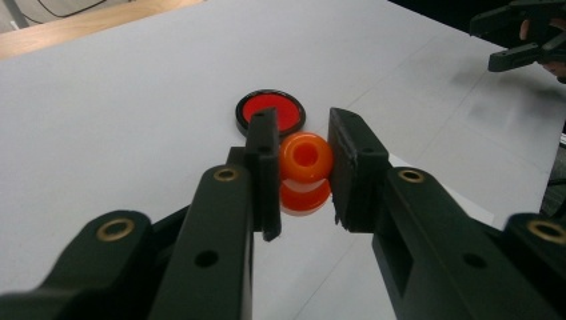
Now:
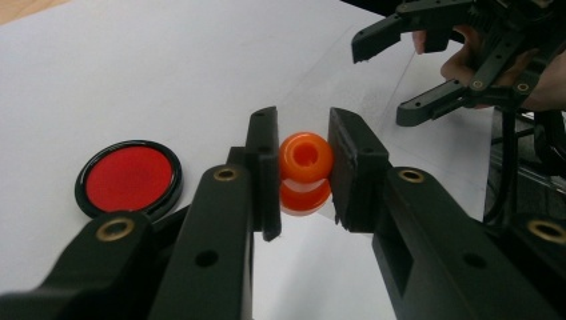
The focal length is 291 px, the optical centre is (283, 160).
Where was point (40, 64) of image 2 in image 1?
[201, 37]
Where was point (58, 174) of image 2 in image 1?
[219, 104]
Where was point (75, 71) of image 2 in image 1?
[224, 43]
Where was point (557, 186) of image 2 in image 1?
out of view
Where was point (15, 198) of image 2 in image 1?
[195, 114]
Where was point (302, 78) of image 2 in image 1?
[392, 70]
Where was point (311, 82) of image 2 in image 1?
[399, 74]
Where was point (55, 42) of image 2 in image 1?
[209, 23]
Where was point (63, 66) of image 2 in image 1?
[216, 39]
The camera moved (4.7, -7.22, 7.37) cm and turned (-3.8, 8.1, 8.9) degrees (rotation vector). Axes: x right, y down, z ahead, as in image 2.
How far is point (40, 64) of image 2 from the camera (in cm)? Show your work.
Match in image 1: (201, 37)
Lens distortion: small
Without the rotation = (201, 37) rotated by (3.8, -8.1, -8.9) degrees = (129, 25)
Shift in x = 129 - 40 = 89 px
Pixels from centre = 129 - 283 = -154 px
Depth = (focal length × move right - pixels from centre × move ahead) / shift = (291 × 4.7 - (-154) × 7.37) / 89 = (1367.7 - (-1134.98)) / 89 = 2502.68 / 89 = 28.1 cm
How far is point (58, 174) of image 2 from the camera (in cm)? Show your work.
Match in image 1: (219, 104)
Lens distortion: small
Without the rotation = (219, 104) rotated by (3.8, -8.1, -8.9) degrees = (163, 95)
Shift in x = 163 - 58 = 105 px
Pixels from centre = 163 - 283 = -120 px
Depth = (focal length × move right - pixels from centre × move ahead) / shift = (291 × 4.7 - (-120) × 7.37) / 105 = (1367.7 - (-884.4)) / 105 = 2252.1 / 105 = 21.4 cm
